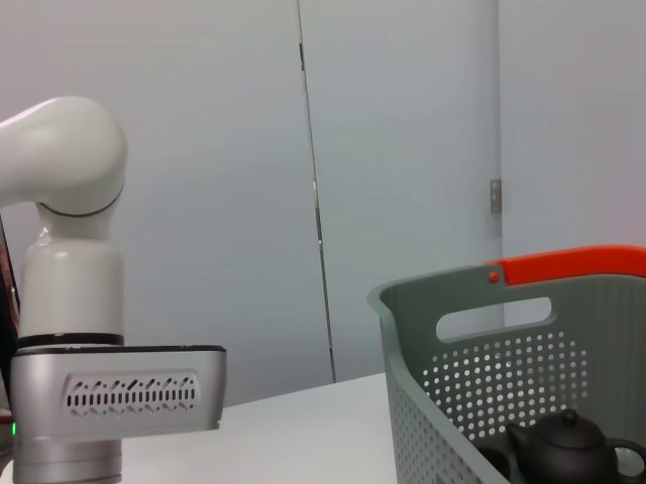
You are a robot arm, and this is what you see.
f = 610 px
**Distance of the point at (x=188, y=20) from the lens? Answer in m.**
0.690

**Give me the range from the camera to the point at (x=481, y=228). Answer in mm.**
810

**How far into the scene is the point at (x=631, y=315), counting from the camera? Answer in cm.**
51.6

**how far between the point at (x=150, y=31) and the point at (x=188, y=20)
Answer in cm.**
4.3

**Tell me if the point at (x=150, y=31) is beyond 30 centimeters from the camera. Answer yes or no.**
yes

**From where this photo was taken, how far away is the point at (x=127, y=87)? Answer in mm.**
701

